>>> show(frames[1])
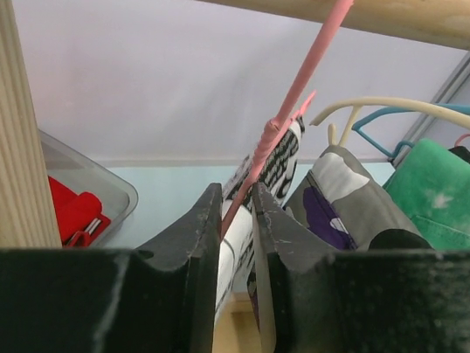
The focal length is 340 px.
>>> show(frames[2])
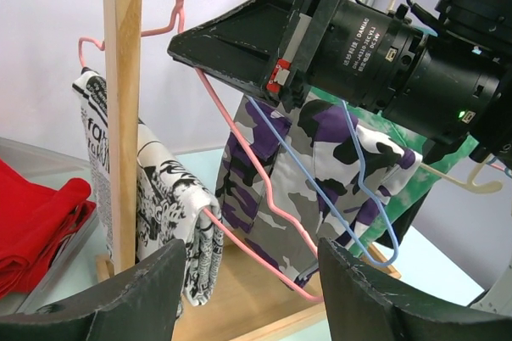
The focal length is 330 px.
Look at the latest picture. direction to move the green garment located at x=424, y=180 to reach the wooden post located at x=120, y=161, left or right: left
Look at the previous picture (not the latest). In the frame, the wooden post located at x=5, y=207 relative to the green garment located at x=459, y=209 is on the left.
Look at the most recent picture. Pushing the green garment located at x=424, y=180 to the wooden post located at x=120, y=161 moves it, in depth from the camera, closer
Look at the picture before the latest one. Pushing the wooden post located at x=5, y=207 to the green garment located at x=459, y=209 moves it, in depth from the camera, farther
